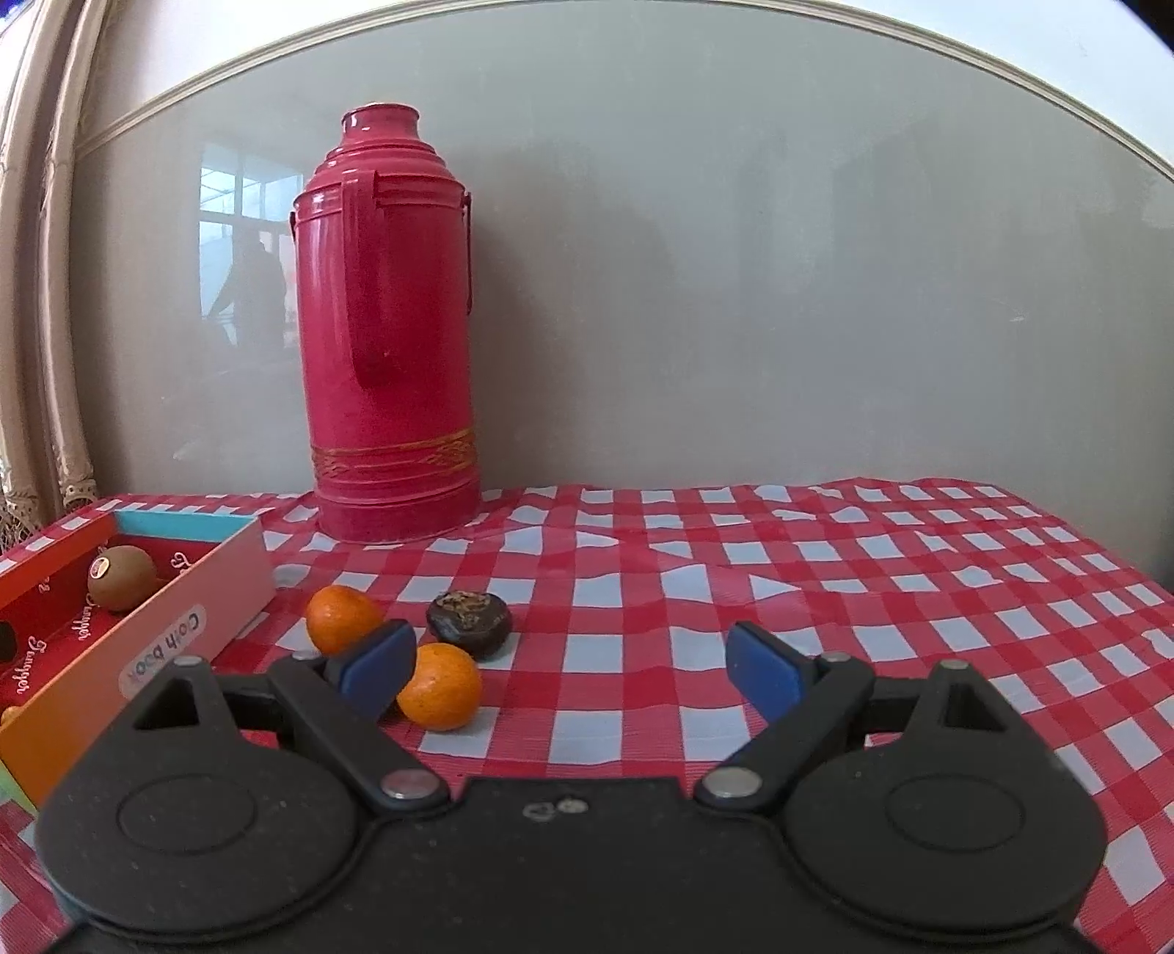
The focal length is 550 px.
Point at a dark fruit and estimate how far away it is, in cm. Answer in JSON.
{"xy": [470, 621], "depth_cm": 27.5}
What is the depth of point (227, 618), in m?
0.277
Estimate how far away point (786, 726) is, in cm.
6.9
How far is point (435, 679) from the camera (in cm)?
21.5
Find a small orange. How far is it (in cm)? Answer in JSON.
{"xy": [442, 697], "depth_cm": 21.2}
